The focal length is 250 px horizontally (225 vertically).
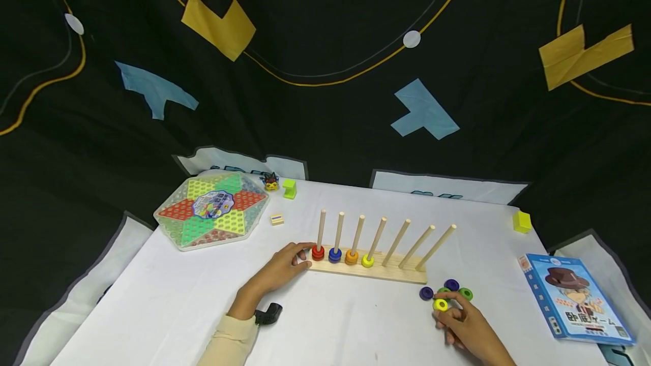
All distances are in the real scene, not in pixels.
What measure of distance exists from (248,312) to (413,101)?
0.538 meters

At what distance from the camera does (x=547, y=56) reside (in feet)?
1.298

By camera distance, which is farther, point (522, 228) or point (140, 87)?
point (522, 228)

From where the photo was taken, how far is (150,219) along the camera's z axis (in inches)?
24.27

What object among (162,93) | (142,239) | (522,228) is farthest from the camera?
(522,228)

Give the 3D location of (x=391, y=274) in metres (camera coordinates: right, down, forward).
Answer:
(0.135, 0.234, 0.562)

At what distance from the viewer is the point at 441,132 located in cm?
54.8

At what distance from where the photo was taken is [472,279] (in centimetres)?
57.1

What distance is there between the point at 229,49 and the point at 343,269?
0.559 m

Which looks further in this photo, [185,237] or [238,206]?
[238,206]

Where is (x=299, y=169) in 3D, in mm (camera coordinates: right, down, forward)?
(-99, -45, 750)

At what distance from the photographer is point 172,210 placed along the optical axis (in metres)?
0.645

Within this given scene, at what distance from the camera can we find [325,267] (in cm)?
56.2

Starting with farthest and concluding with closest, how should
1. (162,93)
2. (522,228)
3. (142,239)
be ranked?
1. (522,228)
2. (142,239)
3. (162,93)

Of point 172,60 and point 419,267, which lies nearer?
point 172,60

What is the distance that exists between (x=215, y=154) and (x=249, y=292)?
1.572 feet

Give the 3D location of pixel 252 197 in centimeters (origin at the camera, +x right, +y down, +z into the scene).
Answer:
(-22.4, 4.7, 69.3)

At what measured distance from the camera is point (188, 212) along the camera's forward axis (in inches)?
25.22

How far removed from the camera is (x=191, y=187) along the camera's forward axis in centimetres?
70.6

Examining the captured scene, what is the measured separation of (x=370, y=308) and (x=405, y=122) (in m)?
0.446

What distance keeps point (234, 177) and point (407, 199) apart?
52.6 centimetres

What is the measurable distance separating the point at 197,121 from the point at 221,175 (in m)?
0.201

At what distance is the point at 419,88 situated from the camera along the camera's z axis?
47.2cm
